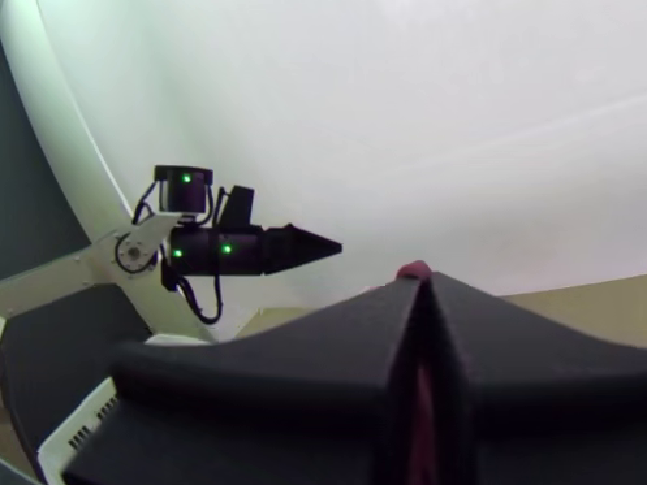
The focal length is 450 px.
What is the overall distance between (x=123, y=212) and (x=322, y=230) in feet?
2.607

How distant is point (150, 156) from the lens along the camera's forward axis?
1058 mm

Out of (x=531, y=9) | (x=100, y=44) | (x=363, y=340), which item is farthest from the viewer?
(x=100, y=44)

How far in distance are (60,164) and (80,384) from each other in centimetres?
82.1

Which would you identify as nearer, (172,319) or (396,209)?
(396,209)

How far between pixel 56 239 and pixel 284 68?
1375mm

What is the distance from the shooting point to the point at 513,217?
603 mm

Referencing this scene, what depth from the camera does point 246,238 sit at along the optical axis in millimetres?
510

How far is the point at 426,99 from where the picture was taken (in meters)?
0.576

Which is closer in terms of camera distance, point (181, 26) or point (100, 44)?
point (181, 26)

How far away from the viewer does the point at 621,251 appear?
0.526 metres

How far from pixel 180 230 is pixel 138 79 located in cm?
61.8

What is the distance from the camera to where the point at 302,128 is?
2.395 feet

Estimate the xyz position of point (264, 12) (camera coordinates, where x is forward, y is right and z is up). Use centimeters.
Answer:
(64.0, -10.8, 35.6)

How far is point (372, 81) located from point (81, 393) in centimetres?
161.1

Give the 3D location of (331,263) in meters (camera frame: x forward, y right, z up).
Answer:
(0.885, 0.015, -0.041)

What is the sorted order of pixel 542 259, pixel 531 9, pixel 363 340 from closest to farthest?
1. pixel 363 340
2. pixel 531 9
3. pixel 542 259

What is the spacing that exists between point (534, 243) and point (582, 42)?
11.99 inches

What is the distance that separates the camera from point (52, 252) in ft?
5.064

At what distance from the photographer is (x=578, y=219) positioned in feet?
1.784

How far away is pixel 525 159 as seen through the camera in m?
0.543

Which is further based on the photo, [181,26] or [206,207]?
[181,26]

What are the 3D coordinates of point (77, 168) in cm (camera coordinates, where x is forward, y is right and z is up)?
(139.1, -88.1, 21.3)
